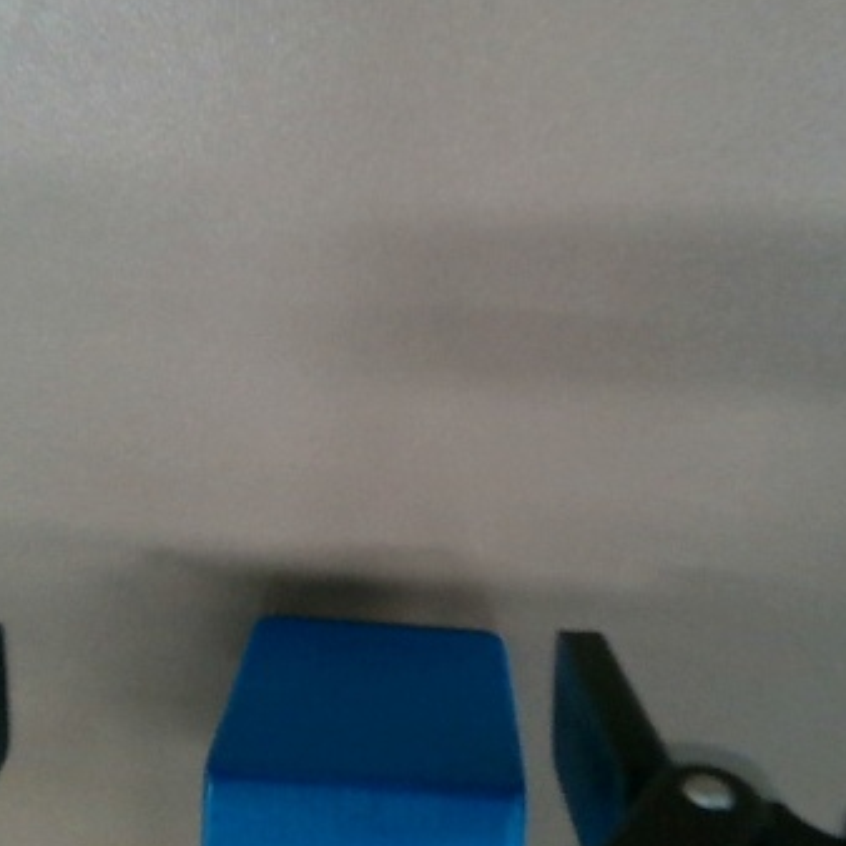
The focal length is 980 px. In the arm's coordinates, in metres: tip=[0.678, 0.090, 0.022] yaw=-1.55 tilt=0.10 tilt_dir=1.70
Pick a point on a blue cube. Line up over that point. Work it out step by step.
Blue cube: at (362, 754)
Where the gripper would land: (296, 643)
Gap right in the picture ≈ 0.014 m
Gap up in the picture ≈ -0.005 m
Picture right, in the arm's axes = (cos(yaw), sin(yaw)) = (cos(-1.55), sin(-1.55)) = (0.021, -1.000)
Picture up, in the arm's axes = (-sin(yaw), cos(yaw)) = (1.000, 0.021)
Move = gap right × picture right + gap up × picture up = 0.014 × (0.021, -1.000) + (-0.005) × (1.000, 0.021) = (-0.005, -0.014) m
Target = tip + move = (0.678, 0.090) + (-0.005, -0.014) = (0.673, 0.076) m
Distance to move = √((-0.005)² + (-0.014)²) = 0.015 m
Lined up to begin with (within 0.02 m)? 0.015 < 0.02, so yes
